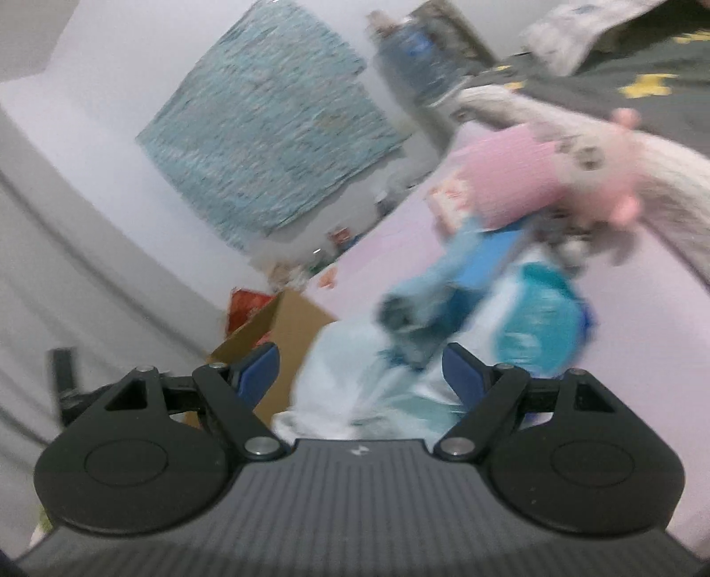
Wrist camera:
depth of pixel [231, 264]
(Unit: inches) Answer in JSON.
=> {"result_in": 80.2}
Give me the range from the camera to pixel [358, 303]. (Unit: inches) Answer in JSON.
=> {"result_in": 23.1}
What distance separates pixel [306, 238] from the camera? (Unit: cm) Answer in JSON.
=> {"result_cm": 208.8}
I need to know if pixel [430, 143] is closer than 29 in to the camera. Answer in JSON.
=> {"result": false}
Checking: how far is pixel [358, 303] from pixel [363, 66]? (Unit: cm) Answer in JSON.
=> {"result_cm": 153.2}
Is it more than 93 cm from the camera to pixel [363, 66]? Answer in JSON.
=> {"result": true}
